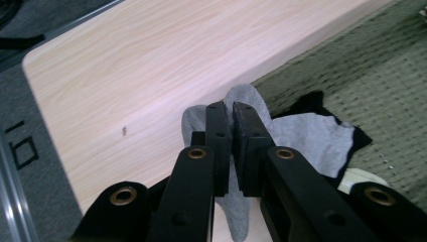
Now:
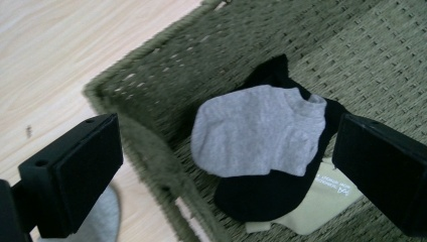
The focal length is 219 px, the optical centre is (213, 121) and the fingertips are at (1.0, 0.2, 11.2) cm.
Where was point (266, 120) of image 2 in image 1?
[312, 137]
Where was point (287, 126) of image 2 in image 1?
[325, 142]
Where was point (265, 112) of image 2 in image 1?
[311, 131]
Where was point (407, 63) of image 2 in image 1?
[411, 103]
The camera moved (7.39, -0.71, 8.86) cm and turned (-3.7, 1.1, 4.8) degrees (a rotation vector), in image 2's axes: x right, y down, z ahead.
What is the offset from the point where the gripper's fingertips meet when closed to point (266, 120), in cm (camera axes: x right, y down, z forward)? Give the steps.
Same point in image 1: (312, 137)
Lens distortion: small
With the camera's turn undone = (312, 137) rotated by (3.7, -1.1, -4.8) degrees = (307, 115)
Shift in x = 307 - 266 = 41 px
Pixels from centre = 307 - 213 = 94 px
Depth = (focal length * move right - pixels from centre * move ahead) / shift = (219 * 7.39 - 94 * 8.86) / 41 = (1618.41 - 832.84) / 41 = 785.57 / 41 = 19.2 cm
Right of the camera = (x - centre x) * depth / focal length = (266 - 213) * 19.2 / 219 = 4.6 cm
Down from the camera = (y - centre y) * depth / focal length = (120 - 121) * 19.2 / 219 = -0.1 cm
From the fingertips = (right, down, depth) - fingertips = (4.6, -0.1, 19.2) - (1.0, 0.2, 11.2) = (3.6, -0.3, 8.0) cm
Would the fingertips close on that exact spot? no
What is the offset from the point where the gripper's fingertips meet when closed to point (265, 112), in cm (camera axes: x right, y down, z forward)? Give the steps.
Same point in image 1: (311, 131)
Lens distortion: small
With the camera's turn undone = (311, 131) rotated by (3.7, -1.1, -4.8) degrees = (306, 109)
Shift in x = 306 - 265 = 41 px
Pixels from centre = 306 - 213 = 93 px
Depth = (focal length * move right - pixels from centre * move ahead) / shift = (219 * 7.39 - 93 * 8.86) / 41 = (1618.41 - 823.98) / 41 = 794.43 / 41 = 19.4 cm
Right of the camera = (x - centre x) * depth / focal length = (265 - 213) * 19.4 / 219 = 4.6 cm
Down from the camera = (y - centre y) * depth / focal length = (112 - 121) * 19.4 / 219 = -0.8 cm
From the fingertips = (right, down, depth) - fingertips = (4.6, -0.8, 19.4) - (1.0, 0.2, 11.2) = (3.6, -1.0, 8.2) cm
Would the fingertips close on that exact spot? no
